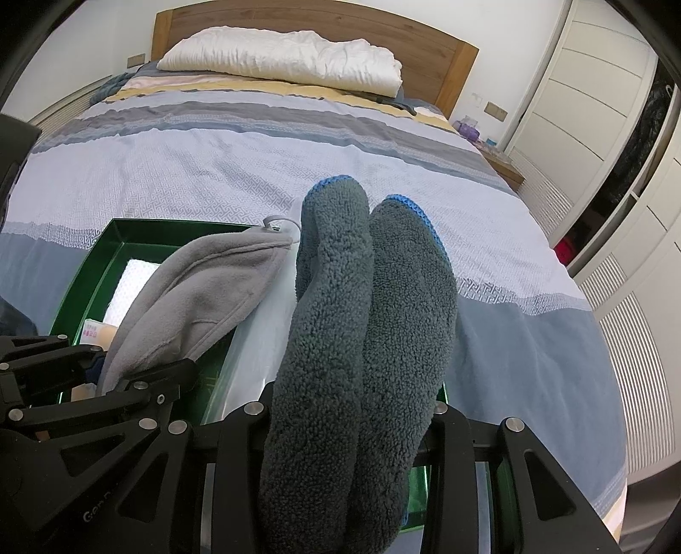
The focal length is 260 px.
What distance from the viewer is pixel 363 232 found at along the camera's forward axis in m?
0.09

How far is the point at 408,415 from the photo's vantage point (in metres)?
0.07

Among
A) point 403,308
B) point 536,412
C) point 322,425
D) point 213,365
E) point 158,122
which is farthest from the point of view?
point 158,122

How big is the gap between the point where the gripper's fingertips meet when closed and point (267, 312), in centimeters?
6.4

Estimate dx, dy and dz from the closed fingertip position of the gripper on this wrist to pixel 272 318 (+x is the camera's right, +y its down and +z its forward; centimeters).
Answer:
(-4.5, -2.0, 3.3)

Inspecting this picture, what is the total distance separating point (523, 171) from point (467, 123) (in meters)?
0.44

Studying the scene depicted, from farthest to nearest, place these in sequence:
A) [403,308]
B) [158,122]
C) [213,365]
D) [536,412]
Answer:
[158,122] → [536,412] → [213,365] → [403,308]

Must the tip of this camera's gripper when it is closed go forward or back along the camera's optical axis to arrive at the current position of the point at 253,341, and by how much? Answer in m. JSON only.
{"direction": "forward", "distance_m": 0.022}

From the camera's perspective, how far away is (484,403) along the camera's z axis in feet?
0.63

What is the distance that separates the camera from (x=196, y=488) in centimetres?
5.1

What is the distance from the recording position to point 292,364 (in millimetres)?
69

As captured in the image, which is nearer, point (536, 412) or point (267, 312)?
point (267, 312)

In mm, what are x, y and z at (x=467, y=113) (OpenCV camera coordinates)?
(739, -1056, 1166)

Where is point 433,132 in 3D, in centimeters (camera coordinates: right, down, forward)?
(29.4, -51.8, 70.8)

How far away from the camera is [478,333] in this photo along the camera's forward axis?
0.24m

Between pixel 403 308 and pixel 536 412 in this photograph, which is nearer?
pixel 403 308

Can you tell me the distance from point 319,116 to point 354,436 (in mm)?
672

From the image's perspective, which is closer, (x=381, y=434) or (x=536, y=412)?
(x=381, y=434)

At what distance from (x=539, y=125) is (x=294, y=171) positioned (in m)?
1.59

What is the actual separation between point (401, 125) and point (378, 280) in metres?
0.77

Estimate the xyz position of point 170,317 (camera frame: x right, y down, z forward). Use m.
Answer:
(-0.087, 0.013, 0.113)

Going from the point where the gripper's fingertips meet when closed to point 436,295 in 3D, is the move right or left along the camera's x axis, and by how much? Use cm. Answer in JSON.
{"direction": "right", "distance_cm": 3.1}

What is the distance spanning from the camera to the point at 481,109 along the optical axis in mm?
1133

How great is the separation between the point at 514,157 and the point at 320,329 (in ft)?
5.87

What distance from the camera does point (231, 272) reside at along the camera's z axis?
0.15 m

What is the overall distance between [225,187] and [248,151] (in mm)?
115

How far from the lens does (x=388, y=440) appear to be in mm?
61
